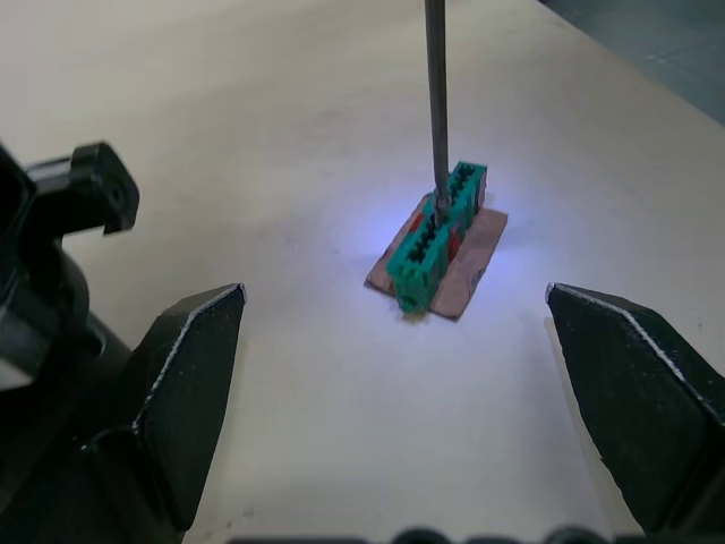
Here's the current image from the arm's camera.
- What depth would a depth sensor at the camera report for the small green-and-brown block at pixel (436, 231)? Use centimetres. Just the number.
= 11.5
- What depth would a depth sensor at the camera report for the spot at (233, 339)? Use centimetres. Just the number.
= 10.3
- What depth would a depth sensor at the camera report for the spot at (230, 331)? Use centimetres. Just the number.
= 9.9
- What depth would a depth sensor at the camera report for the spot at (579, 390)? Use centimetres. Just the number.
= 8.6
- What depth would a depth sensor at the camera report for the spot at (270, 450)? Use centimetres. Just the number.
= 9.7
